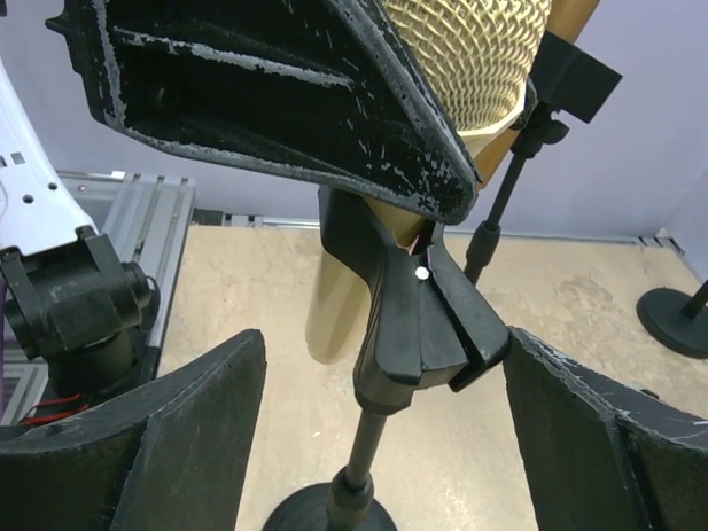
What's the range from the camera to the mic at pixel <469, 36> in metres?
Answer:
0.100
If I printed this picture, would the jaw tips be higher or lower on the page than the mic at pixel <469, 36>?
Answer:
lower
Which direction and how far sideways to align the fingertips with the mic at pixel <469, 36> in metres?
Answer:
right: 0.019
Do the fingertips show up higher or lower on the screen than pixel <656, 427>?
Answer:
higher
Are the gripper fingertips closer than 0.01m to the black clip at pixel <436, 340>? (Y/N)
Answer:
N
